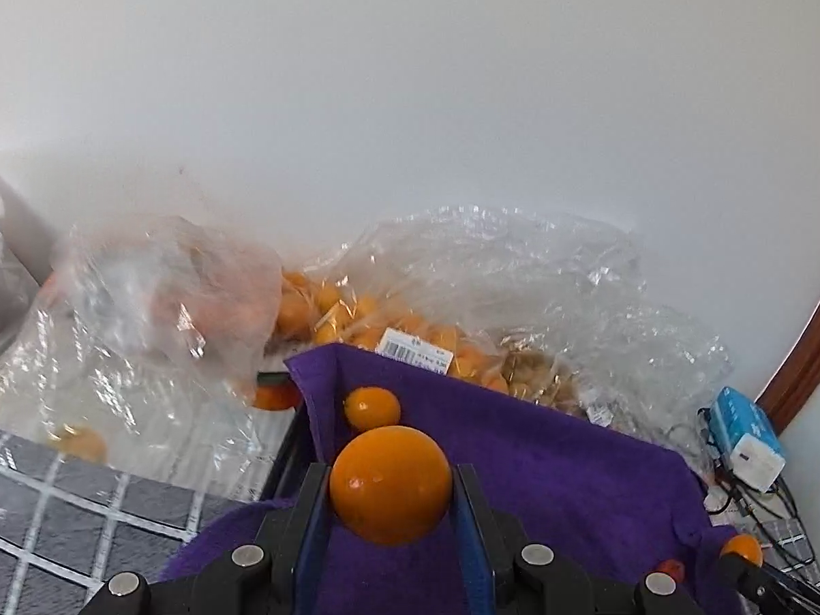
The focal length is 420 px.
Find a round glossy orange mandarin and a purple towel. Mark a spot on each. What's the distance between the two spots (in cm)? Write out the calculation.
Round glossy orange mandarin: pixel (369, 408), depth ~ 26.5 cm
Purple towel: pixel (611, 500), depth ~ 28.9 cm
Offset in the image plane ~ 20.4 cm
Depth offset = 28.9 - 26.5 = 2.4 cm
Distance = sqrt(offset in the image plane**2 + depth offset**2) = sqrt(20.4**2 + 2.4**2) = 20.5 cm
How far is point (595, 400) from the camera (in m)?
0.338
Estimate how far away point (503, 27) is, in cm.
25.7
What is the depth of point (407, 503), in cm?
10.1
